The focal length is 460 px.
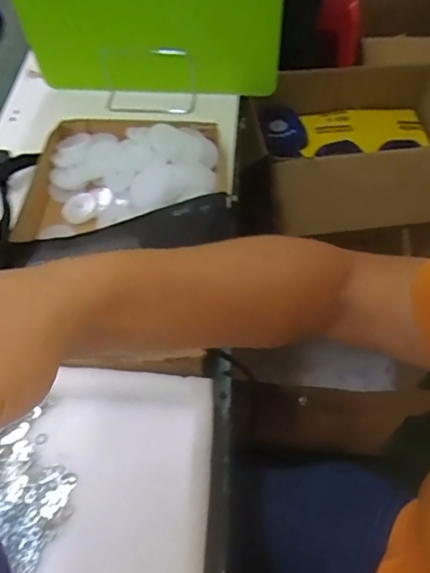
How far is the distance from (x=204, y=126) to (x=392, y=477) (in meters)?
0.858

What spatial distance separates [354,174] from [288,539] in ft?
3.191

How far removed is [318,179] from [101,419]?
0.965 m

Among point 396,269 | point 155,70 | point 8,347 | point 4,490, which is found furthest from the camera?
point 155,70

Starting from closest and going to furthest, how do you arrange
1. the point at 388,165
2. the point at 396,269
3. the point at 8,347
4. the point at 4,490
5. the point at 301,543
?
the point at 8,347
the point at 396,269
the point at 4,490
the point at 301,543
the point at 388,165

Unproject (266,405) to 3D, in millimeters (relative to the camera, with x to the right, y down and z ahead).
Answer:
(105, 244, 895)

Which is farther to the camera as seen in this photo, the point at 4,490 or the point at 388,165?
the point at 388,165

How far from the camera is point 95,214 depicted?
2.168 feet

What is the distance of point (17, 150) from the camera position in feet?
2.477

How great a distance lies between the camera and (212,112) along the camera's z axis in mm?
836

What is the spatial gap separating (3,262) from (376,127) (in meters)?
1.215

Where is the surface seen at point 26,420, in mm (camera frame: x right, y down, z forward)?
(-196, 142, 469)

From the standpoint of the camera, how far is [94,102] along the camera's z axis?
0.815 m

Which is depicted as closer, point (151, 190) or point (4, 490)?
point (4, 490)

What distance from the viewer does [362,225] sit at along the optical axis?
1.369 metres

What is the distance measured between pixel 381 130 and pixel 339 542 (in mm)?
1247

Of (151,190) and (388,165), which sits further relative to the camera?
(388,165)

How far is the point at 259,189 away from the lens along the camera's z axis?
1.233 m

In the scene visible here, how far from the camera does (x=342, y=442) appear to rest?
1.027 m

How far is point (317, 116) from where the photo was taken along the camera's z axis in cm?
144.7

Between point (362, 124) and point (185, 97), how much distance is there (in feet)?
2.629

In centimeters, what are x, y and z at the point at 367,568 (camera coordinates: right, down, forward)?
(18.8, 34.7, 51.3)

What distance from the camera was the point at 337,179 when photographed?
4.108 ft
